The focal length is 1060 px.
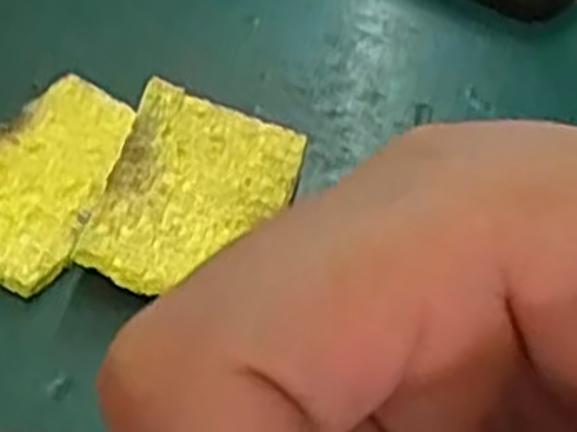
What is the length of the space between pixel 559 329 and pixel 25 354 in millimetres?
123

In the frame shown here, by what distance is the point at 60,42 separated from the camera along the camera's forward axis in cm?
27.4

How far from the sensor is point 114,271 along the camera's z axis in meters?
0.209

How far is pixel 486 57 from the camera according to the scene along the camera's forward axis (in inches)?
11.29

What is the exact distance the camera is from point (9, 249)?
0.705 feet

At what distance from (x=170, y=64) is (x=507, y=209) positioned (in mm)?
178

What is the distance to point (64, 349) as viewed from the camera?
206 mm

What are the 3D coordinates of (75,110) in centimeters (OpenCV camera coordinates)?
(-4.9, -2.4, 24.6)

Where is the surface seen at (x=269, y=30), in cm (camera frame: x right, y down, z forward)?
(-0.5, -5.0, 29.0)

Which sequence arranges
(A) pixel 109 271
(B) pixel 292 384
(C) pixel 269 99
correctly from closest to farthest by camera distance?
(B) pixel 292 384 → (A) pixel 109 271 → (C) pixel 269 99

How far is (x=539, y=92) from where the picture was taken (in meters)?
0.279

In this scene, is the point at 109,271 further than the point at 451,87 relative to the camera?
No

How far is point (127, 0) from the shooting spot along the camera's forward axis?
290 millimetres

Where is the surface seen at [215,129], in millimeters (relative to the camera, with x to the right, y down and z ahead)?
(-16, -19, 240)

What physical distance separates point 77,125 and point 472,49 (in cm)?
11.1

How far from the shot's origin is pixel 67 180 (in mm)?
231

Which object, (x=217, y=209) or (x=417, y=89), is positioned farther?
(x=417, y=89)

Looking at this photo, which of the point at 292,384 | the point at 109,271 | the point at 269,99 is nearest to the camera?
the point at 292,384

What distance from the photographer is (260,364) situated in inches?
3.74

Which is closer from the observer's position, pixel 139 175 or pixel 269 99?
pixel 139 175

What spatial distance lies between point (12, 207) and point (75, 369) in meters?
0.041

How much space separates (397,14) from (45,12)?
3.78 inches

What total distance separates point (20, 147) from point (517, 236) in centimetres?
15.2
